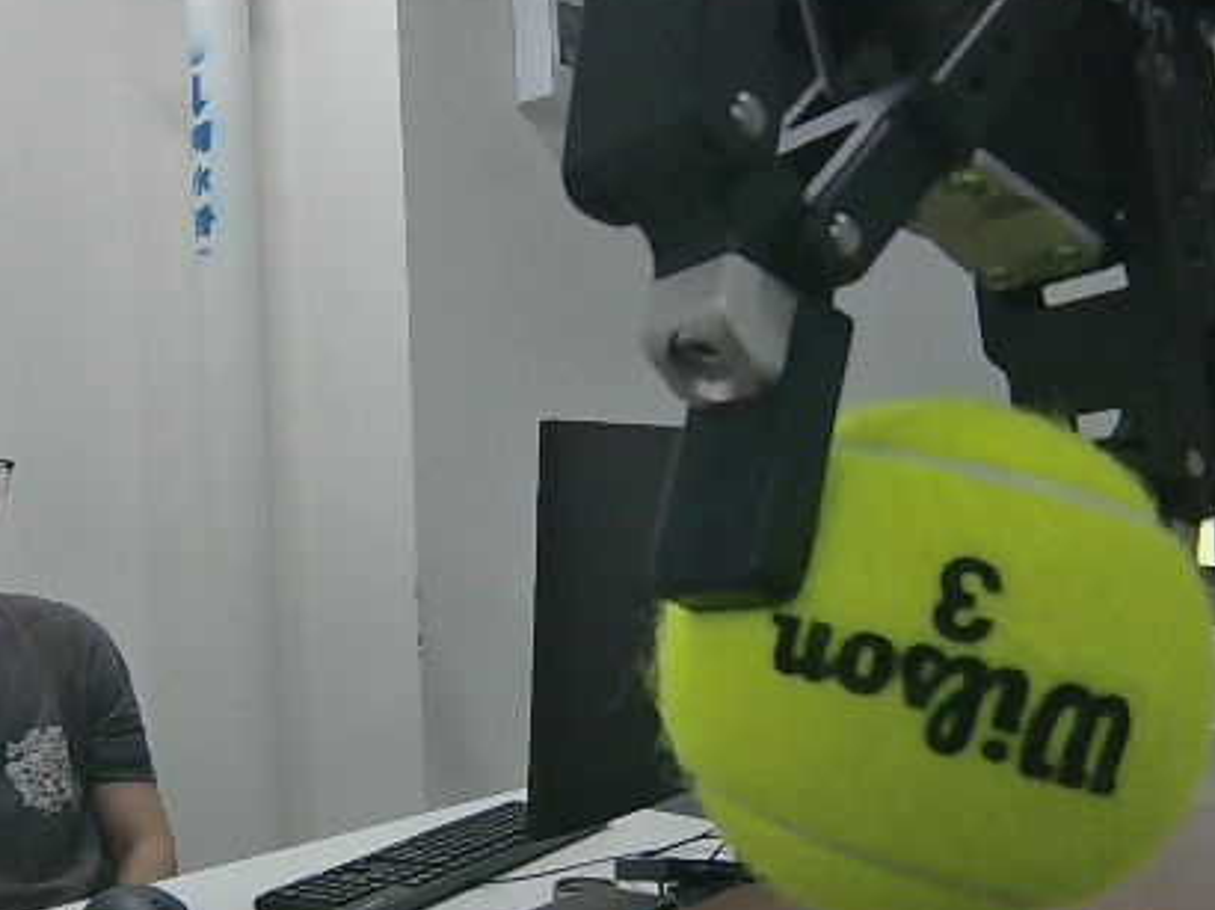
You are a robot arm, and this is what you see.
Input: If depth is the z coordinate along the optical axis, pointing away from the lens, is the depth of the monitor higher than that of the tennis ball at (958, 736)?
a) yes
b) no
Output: a)
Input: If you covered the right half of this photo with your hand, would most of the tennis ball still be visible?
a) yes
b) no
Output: b)
